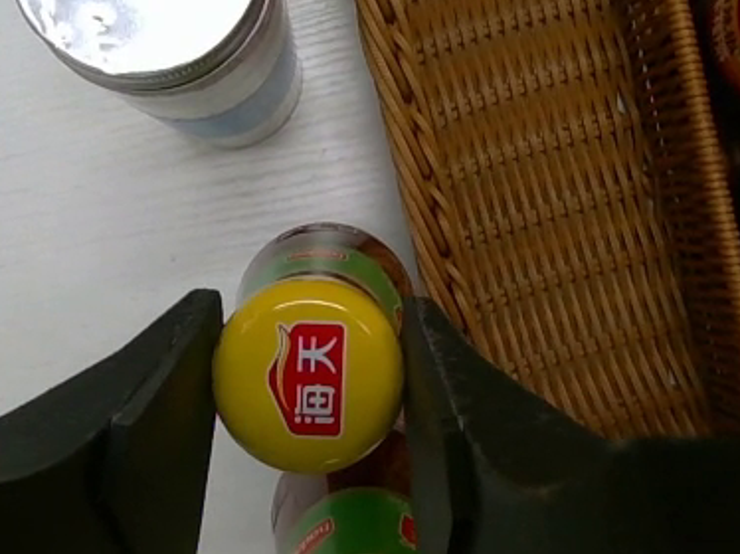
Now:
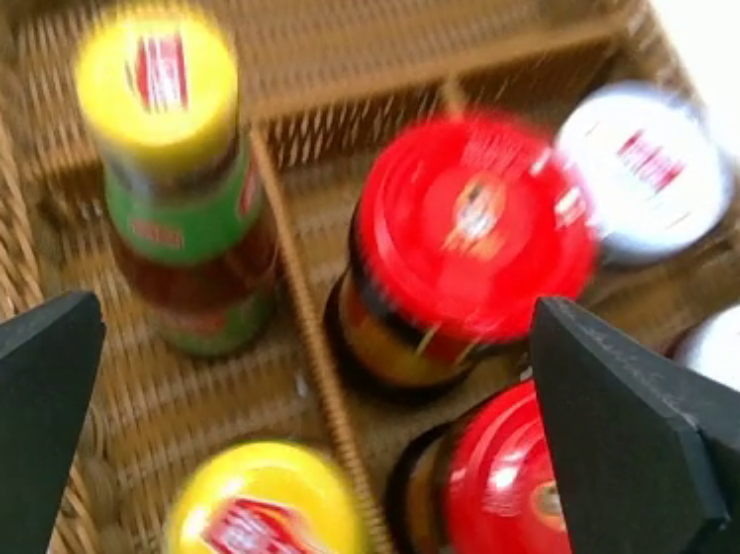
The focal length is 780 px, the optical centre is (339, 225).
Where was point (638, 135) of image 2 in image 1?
out of view
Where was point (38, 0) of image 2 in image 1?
out of view
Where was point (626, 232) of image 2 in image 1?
out of view
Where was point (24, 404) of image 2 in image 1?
on the gripper
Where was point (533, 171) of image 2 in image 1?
out of view
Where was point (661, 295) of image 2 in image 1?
out of view
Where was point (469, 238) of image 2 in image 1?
out of view
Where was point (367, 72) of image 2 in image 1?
out of view
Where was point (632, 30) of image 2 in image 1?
out of view
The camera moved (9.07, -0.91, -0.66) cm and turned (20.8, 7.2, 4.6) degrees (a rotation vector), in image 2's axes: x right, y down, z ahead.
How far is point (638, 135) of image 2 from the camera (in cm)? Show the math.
In image 1: out of view, so can't triangulate
Depth by eye ~ 27.5 cm
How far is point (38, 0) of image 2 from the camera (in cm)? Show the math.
In image 1: out of view, so can't triangulate
Depth by eye ~ 36.1 cm
